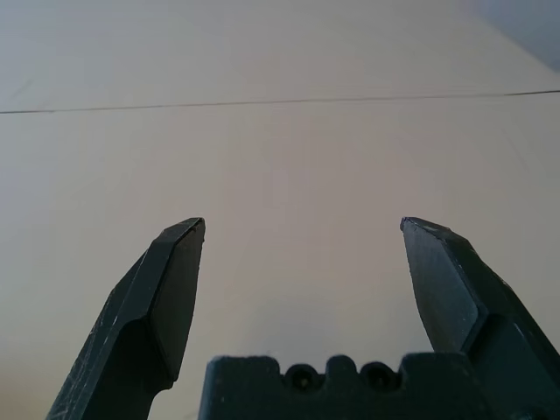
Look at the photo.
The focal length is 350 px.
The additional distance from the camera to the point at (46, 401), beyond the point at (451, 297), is 81 mm.
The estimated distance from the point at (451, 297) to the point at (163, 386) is 77 mm.
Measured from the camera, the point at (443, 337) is 92 mm away.
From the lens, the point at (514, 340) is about 73 mm away.
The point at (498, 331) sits 77 mm from the camera.
